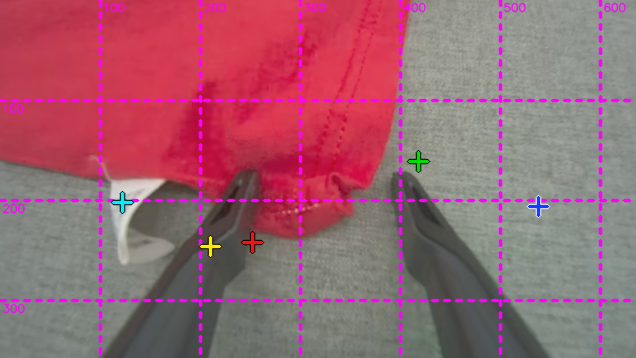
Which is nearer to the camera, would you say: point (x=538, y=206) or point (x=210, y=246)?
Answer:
point (x=210, y=246)
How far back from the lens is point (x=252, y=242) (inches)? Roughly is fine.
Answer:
4
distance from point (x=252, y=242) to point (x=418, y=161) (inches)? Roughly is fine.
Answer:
2
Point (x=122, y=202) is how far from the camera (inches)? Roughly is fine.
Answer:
4
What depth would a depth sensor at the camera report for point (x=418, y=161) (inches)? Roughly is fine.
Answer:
4
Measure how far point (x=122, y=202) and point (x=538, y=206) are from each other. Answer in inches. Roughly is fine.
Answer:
5
